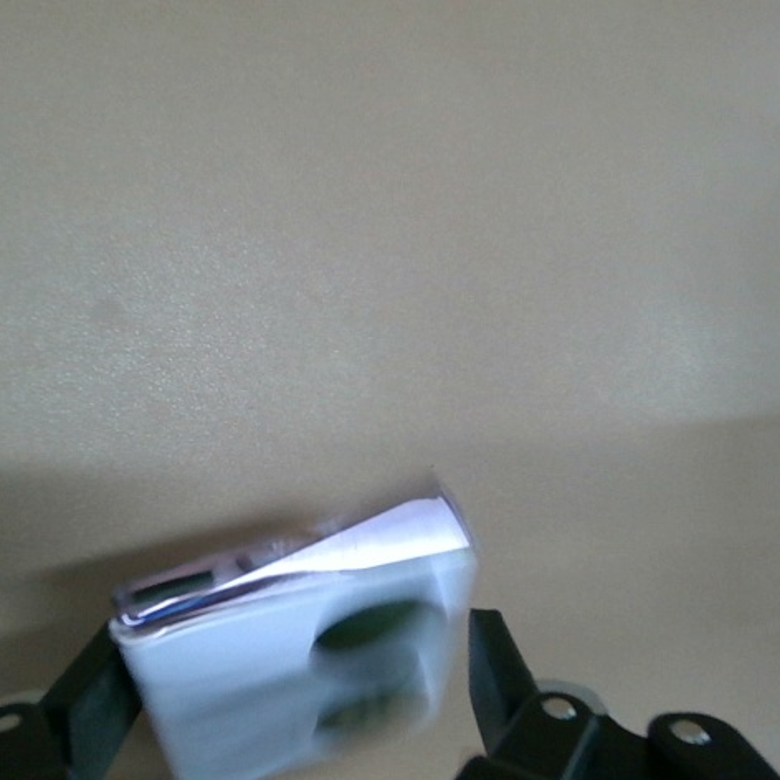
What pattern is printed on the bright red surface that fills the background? It's plain beige-grey, not red.
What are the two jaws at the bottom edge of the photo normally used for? Gripping and holding objects
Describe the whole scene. A pale, glossy, box-shaped item with dark green oval marks sits between two black gripper fingers near the bottom of the view. Behind it is a plain beige-grey surface with soft shadows and a slight sheen. The item looks blurred.
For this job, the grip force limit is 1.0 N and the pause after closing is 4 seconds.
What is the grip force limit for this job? The grip force limit is 1.0 N.
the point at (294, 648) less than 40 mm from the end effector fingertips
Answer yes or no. Yes
